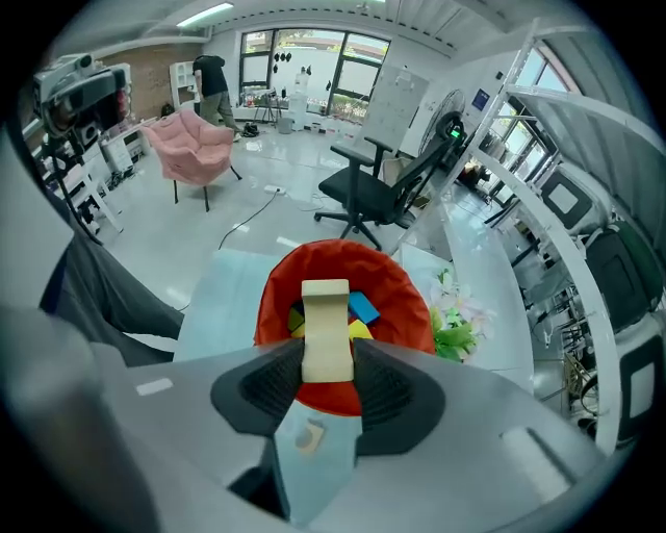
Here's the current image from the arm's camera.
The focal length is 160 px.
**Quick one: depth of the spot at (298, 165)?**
1.91 m

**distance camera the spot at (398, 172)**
2.43 m

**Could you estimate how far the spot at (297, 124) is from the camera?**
2.72 m

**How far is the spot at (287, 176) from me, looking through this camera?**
1.70 m

